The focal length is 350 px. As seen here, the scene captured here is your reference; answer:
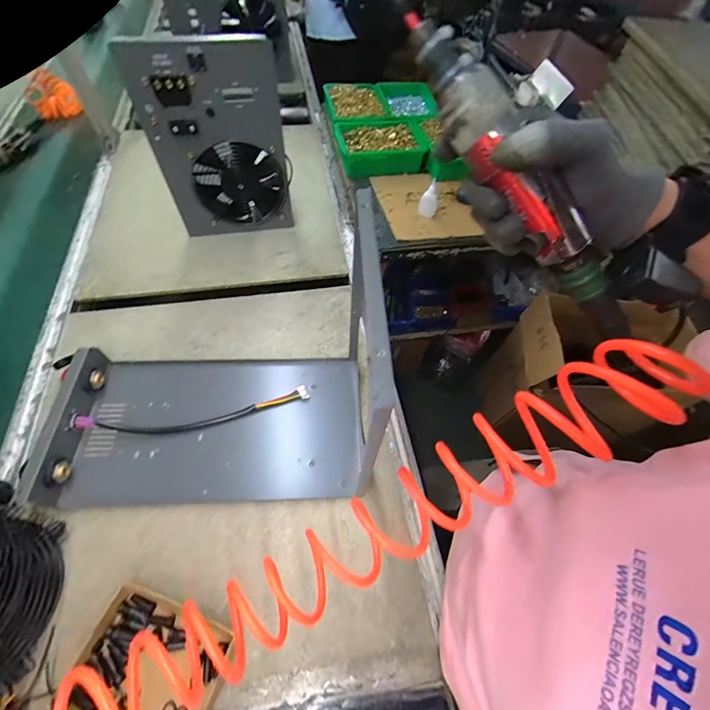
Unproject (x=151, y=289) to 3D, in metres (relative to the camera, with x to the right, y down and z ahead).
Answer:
(-0.465, -0.150, 0.804)

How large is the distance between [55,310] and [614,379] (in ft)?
3.187

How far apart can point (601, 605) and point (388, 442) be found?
1.412ft

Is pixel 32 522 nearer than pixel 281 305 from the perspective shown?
Yes

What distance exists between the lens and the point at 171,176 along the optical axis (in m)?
0.748

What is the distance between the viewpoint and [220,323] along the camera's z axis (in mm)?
750

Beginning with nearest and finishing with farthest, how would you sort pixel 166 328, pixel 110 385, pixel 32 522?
pixel 32 522 < pixel 110 385 < pixel 166 328

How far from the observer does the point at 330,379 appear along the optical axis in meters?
0.679

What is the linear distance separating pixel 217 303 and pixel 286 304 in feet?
0.493

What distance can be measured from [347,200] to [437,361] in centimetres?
84.0

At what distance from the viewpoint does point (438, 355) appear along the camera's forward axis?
1.575 metres

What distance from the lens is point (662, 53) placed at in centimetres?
94.7

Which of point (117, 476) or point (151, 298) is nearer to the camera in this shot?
point (117, 476)

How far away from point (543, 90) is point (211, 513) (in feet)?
6.105

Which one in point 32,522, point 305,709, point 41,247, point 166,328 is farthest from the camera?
point 41,247

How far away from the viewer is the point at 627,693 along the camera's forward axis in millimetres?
185

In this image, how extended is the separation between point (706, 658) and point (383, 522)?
0.432 m

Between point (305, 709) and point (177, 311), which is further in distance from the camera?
point (177, 311)

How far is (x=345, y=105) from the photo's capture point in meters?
1.164

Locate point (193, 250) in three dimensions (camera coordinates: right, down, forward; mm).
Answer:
(-394, -255, 861)

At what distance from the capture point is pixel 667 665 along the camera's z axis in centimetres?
17.7

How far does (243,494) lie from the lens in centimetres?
58.1

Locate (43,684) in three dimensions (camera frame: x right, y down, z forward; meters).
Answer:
(-0.390, 0.413, 0.442)
